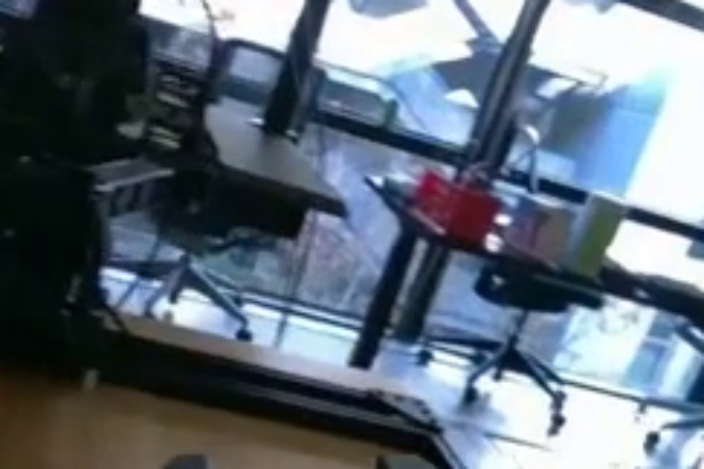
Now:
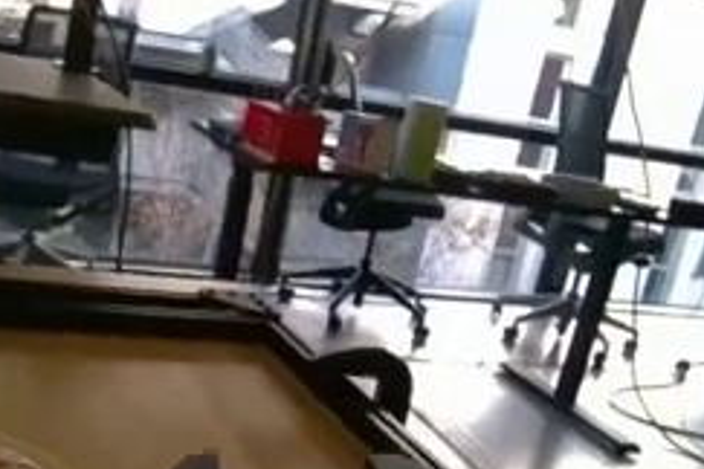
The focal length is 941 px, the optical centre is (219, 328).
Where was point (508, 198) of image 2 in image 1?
[676, 308]
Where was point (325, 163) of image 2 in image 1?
[493, 242]
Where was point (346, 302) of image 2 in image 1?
[485, 376]
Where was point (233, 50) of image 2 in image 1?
[411, 97]
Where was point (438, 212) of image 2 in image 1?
[597, 302]
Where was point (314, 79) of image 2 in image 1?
[493, 153]
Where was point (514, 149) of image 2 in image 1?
[685, 245]
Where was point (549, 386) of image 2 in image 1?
out of view
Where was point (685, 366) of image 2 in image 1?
out of view
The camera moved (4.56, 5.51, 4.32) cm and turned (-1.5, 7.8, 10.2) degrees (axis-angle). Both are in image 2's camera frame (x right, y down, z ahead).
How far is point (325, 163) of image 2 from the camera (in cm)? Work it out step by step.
Match in image 1: (493, 242)
Lens distortion: small
With the camera's turn undone = (493, 242) rotated by (1.5, -7.8, -10.2) degrees = (339, 185)
Parallax in y = 185 - 163 = 22 px
Pixels from centre = 185 - 328 = -143 px
Depth = (focal length * move down - pixels from centre * move ahead) / parallax = (941 * 5.51 - (-143) * 4.32) / 22 = (5184.91 - (-617.76)) / 22 = 5802.67 / 22 = 263.8 cm
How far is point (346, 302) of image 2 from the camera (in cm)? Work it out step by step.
Match in image 1: (485, 376)
Lens distortion: small
With the camera's turn undone = (485, 376) rotated by (1.5, -7.8, -10.2) degrees = (354, 315)
Parallax in y = 315 - 302 = 13 px
Pixels from centre = 315 - 328 = -13 px
Depth = (focal length * move down - pixels from centre * move ahead) / parallax = (941 * 5.51 - (-13) * 4.32) / 13 = (5184.91 - (-56.16)) / 13 = 5241.07 / 13 = 403.2 cm
